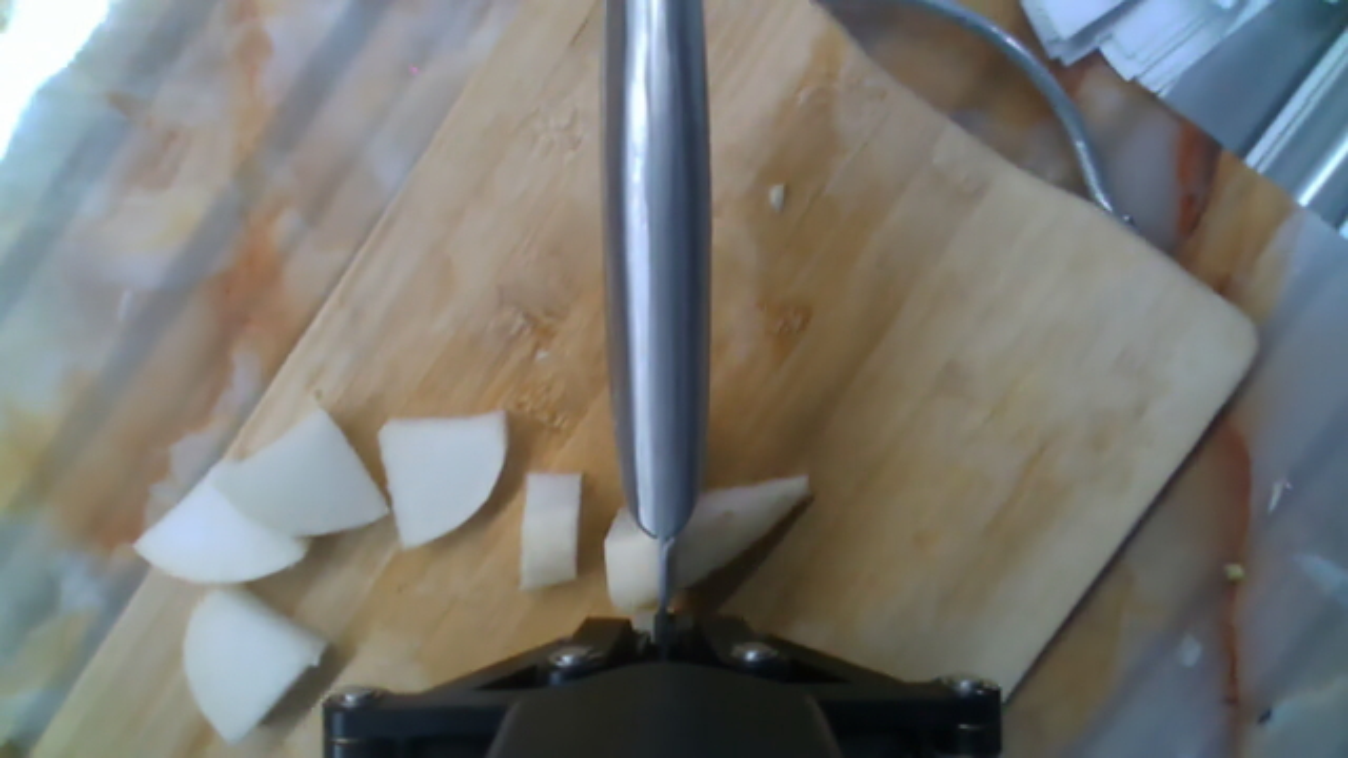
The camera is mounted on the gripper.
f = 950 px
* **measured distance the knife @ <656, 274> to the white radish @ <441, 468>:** 0.144 metres
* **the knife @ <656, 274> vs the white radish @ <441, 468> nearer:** the knife
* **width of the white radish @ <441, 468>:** 0.031 metres
